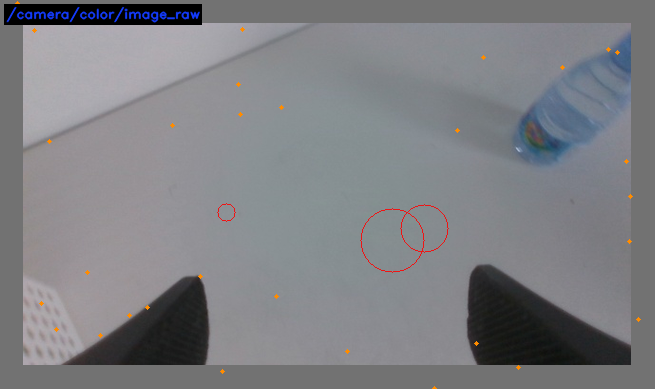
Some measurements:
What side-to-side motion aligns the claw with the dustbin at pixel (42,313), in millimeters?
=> Left: 222 millimeters
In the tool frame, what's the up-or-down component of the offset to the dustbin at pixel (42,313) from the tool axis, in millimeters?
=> Down: 136 millimeters
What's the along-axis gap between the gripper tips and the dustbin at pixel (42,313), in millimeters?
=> 176 millimeters
